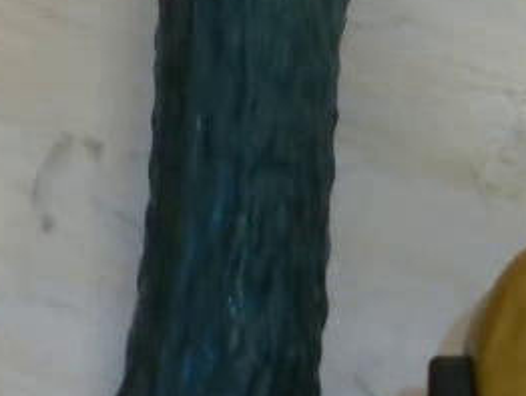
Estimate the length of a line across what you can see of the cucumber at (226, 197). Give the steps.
Physical size ≈ 3.3 cm
Opposite edges: (150, 189), (328, 208)
Size in pixels = √((328 - 150)² + (208 - 189)²) = 179 px
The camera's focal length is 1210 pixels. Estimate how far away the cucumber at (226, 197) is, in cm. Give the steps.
Distance = focal length · physical size / size in pixels = 1210 · 3.3 / 179 = 22.3 cm
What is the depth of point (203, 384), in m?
0.206
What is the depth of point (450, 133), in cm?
24.7
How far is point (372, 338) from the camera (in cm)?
23.7
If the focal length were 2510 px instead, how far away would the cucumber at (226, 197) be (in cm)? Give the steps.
Distance = focal length · physical size / size in pixels = 2510 · 3.3 / 179 = 46.3 cm
